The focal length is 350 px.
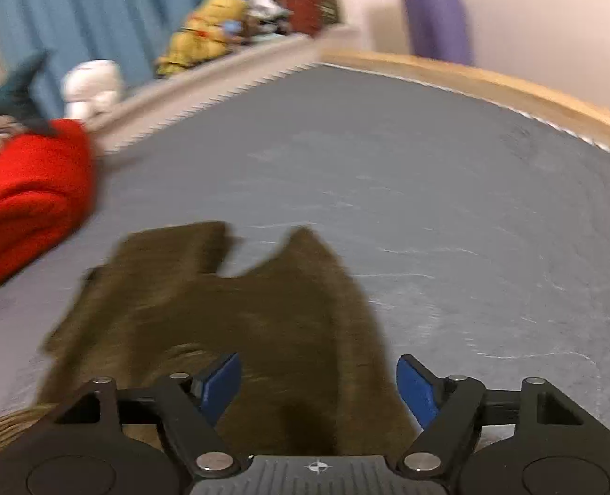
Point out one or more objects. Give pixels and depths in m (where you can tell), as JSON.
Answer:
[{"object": "grey mattress", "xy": [464, 197], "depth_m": 0.436}, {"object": "blue curtain", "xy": [87, 9]}]

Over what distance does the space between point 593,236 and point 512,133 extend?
289 millimetres

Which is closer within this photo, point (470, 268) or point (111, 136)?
point (470, 268)

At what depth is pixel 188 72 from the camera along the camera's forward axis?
1.104m

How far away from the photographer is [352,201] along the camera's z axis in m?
0.491

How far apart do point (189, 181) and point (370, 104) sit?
44.3 cm

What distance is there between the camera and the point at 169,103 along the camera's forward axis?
1.104 metres

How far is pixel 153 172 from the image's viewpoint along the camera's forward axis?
82.3 cm

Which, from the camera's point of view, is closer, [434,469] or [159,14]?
[434,469]

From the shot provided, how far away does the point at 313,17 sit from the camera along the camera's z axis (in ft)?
3.556

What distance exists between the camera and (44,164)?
0.621 meters

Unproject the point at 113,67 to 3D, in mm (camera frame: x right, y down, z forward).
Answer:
(-706, -678, 1039)

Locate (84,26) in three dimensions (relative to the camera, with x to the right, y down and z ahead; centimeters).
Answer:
(-111.2, -114.6, 125.6)

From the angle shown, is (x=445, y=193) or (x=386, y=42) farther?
(x=386, y=42)

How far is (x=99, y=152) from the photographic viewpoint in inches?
42.16

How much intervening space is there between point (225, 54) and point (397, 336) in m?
1.282

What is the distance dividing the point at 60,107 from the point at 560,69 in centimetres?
209.3

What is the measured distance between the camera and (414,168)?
1.695 ft
